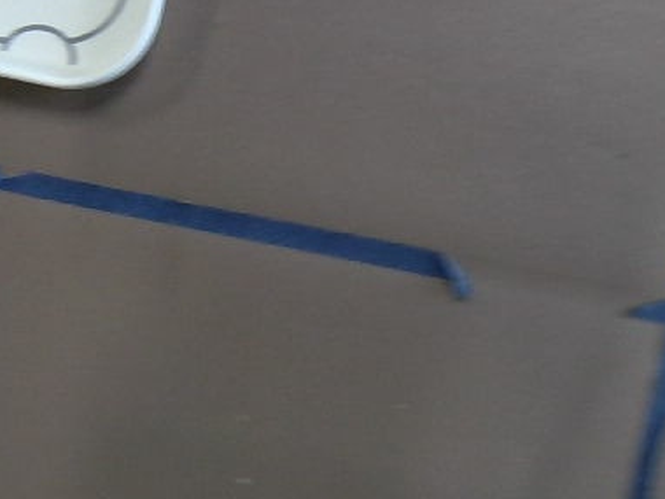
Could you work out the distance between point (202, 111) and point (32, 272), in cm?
My estimate is 9.3 cm.
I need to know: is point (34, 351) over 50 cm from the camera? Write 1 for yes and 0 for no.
0
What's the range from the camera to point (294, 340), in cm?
31.0 cm.
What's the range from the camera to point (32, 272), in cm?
It's roughly 31.6 cm from the lens.
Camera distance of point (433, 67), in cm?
Somewhere near 31.3 cm.
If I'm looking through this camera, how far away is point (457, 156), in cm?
It's 31.0 cm away.
